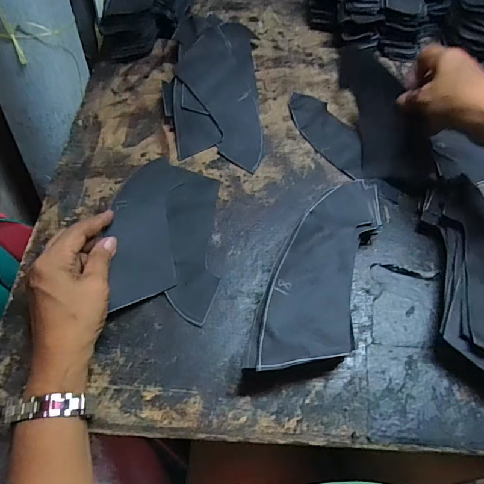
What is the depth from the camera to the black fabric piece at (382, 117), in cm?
42.9
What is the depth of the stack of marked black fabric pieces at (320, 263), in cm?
34.9
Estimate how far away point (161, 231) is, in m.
0.373
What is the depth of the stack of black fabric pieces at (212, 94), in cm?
47.7
